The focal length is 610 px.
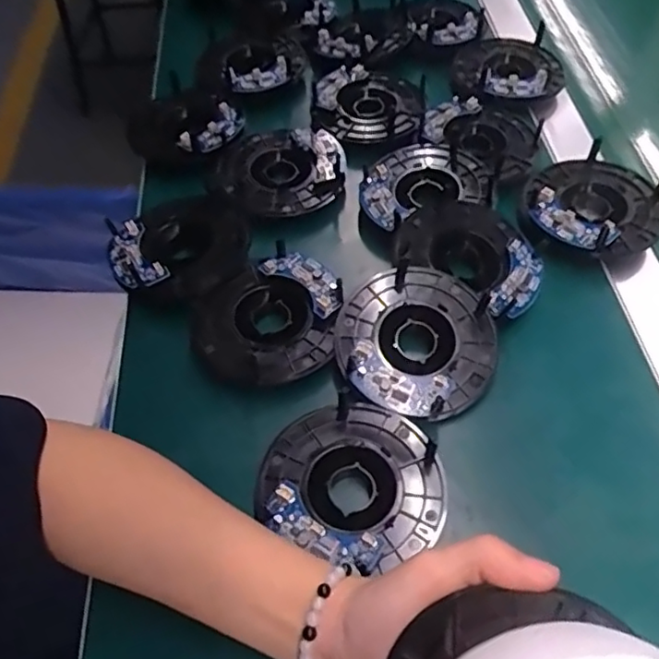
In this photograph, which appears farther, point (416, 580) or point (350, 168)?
point (350, 168)

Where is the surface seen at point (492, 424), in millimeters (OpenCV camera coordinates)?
(100, 58, 373)

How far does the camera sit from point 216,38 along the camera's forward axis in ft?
1.822

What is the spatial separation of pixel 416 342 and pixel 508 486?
10.4 cm

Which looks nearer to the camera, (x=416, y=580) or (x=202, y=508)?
(x=416, y=580)

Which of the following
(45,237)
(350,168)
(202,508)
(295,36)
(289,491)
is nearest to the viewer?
(202,508)

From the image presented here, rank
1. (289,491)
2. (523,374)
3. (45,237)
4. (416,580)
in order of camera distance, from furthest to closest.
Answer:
(45,237) → (523,374) → (289,491) → (416,580)

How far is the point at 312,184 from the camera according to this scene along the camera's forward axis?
1.549ft

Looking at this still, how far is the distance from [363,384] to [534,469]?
4.46 inches

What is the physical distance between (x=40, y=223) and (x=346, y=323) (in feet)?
1.755

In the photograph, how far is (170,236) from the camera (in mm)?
453

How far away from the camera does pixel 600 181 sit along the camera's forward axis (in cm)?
46.6

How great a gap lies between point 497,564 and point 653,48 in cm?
124.1

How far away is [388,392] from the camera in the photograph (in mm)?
369

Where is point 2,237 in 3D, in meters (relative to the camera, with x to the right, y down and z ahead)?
(-0.421, -0.118, 0.780)

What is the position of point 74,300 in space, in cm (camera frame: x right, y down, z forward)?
(-37.7, -4.3, 89.5)

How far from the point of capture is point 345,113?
52.5 centimetres

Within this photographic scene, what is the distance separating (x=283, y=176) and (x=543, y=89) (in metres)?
0.244

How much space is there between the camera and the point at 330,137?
49.2 cm

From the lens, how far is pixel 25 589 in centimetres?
28.7

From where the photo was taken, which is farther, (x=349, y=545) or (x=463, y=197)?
(x=463, y=197)

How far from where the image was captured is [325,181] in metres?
0.474

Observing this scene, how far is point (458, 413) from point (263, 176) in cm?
25.0
